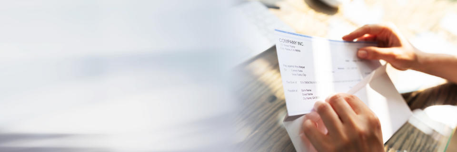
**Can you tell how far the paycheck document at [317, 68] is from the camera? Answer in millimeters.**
about 596 mm

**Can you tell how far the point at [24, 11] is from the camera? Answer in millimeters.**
about 453 mm

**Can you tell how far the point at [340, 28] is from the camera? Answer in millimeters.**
about 822 mm

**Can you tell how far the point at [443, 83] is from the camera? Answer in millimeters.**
about 784 mm

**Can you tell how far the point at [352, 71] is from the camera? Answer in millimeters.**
about 644 mm

